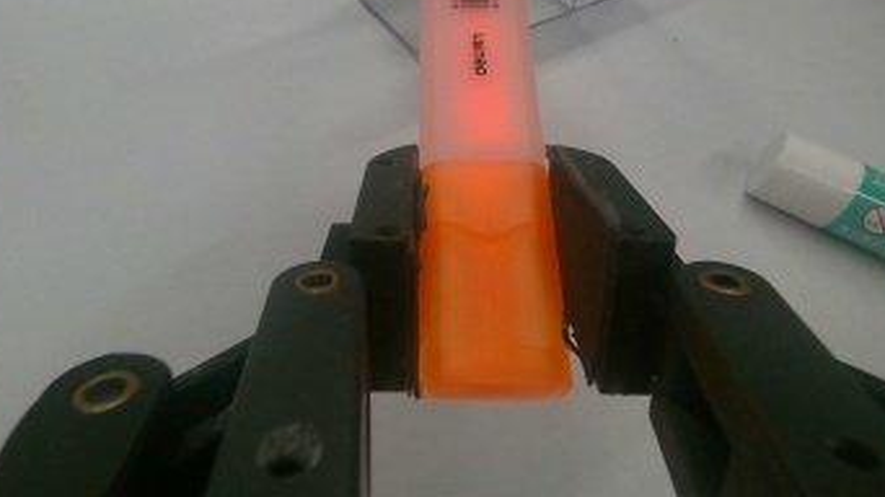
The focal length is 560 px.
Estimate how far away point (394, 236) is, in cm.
7.9
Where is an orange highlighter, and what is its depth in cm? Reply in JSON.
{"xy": [492, 350], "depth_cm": 8.4}
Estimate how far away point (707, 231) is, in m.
0.194
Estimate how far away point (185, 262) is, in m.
0.165
